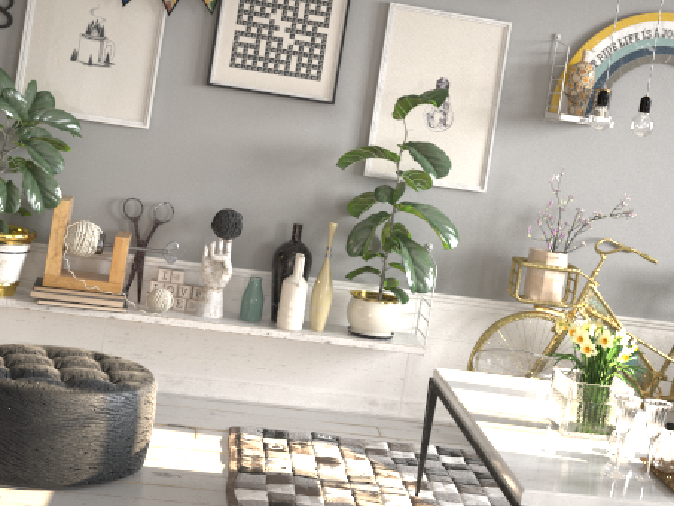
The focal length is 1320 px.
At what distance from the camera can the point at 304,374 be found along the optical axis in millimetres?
6181

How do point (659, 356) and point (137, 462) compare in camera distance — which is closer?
point (137, 462)

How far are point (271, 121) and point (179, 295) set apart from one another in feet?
2.87

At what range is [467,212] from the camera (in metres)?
6.15

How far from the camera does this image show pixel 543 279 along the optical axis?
5960 millimetres

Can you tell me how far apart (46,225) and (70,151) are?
36cm

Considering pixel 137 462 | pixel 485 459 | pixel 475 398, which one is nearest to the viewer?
pixel 485 459

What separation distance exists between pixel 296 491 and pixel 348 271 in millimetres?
1499

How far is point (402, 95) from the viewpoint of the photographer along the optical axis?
19.7ft

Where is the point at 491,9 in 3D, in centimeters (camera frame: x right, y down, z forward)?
(72, -113, 602)

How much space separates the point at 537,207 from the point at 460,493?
5.32 feet

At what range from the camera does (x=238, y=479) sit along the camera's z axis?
16.2ft

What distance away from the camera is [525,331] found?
6253mm

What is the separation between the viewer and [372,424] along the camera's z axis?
19.8 feet

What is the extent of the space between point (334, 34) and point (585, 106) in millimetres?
1205

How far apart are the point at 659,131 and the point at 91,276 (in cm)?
270

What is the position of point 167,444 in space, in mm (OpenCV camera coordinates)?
(-650, 736, 5320)

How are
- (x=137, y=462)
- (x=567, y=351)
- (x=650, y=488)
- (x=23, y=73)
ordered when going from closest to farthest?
(x=650, y=488) → (x=137, y=462) → (x=23, y=73) → (x=567, y=351)

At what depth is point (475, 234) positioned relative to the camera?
6.16 metres

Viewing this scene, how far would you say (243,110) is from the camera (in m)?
5.99

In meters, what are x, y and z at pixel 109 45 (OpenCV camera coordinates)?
(-1.00, -0.92, 5.87)

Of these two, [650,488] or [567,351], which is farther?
[567,351]

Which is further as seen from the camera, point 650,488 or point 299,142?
point 299,142
